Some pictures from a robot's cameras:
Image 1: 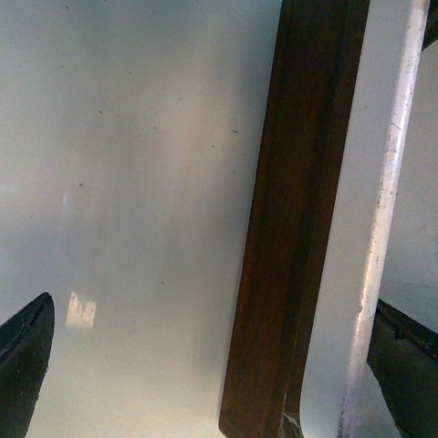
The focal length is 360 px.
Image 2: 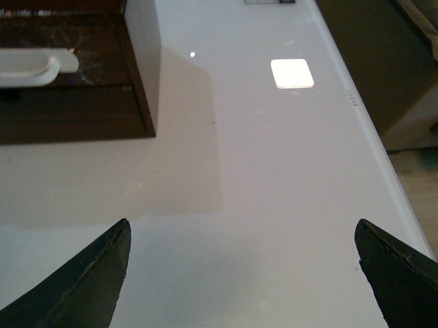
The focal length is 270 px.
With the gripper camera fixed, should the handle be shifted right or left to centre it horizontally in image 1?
left
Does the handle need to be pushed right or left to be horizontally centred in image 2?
right
